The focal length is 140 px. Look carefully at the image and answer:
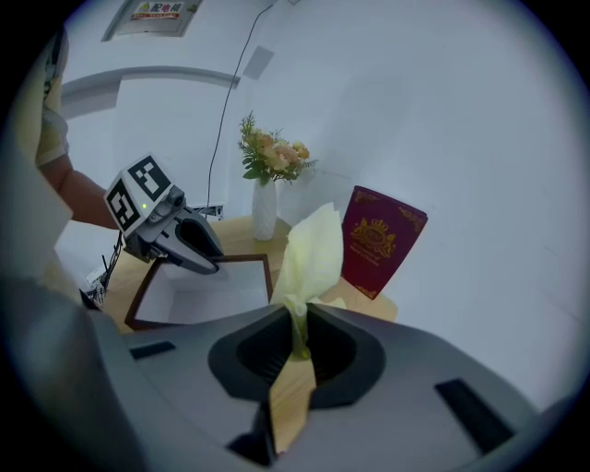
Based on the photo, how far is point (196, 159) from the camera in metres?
0.645

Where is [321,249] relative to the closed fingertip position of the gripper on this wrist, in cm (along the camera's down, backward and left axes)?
(-4.1, -0.5, -2.5)

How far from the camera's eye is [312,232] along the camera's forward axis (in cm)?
11.8

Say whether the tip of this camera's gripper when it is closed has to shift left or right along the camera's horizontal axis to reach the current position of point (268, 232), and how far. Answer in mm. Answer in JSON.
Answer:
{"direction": "left", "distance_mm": 86}

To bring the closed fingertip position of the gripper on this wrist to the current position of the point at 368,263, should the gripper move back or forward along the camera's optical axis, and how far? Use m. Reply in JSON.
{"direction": "forward", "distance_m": 0.183}

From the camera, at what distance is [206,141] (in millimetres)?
630

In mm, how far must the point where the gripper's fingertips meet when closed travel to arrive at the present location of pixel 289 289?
9

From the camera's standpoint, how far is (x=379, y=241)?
0.859ft

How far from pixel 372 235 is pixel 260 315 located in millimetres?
267

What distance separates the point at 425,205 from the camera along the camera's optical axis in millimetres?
209

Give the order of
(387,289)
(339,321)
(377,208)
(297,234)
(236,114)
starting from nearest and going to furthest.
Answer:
(339,321)
(297,234)
(377,208)
(387,289)
(236,114)

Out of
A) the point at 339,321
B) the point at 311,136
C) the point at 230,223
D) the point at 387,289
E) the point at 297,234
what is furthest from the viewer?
the point at 230,223

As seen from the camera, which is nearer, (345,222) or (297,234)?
(297,234)

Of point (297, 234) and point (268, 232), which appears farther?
point (268, 232)

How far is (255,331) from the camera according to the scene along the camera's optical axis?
6.0cm

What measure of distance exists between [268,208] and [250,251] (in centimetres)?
13.3

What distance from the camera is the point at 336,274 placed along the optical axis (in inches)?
4.33

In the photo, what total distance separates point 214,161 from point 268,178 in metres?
0.654

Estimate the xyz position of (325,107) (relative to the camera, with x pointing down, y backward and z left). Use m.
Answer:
(-0.375, -0.320, -0.080)

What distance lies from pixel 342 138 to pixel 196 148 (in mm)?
801

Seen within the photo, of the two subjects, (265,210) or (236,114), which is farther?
(236,114)

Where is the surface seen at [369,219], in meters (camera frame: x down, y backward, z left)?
(-0.031, -0.270, -0.147)

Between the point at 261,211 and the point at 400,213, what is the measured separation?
1.085 feet

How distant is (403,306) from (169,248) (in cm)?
46.5

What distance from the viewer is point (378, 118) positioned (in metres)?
0.231

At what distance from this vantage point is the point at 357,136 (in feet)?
0.929

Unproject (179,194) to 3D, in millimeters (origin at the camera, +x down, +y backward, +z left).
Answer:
(-58, -161, 173)
